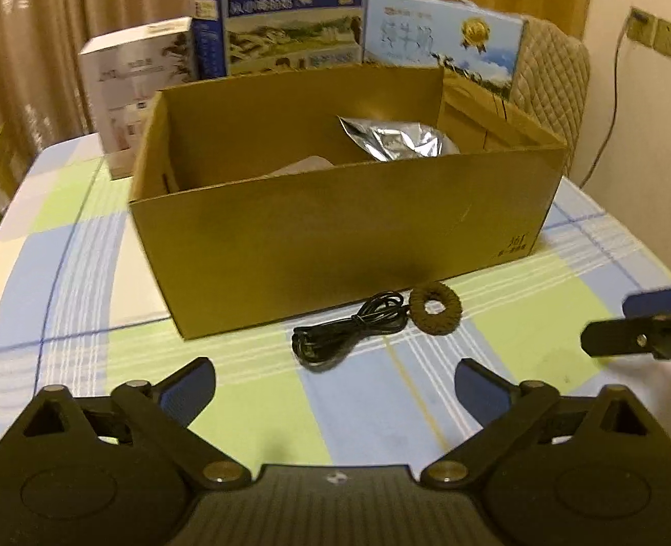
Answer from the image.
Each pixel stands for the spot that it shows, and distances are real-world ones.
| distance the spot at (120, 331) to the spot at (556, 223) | 47.4 cm. |
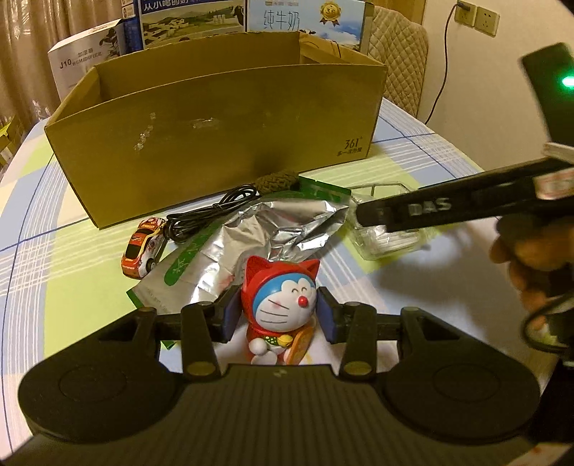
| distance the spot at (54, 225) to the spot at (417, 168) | 47.4 cm. |
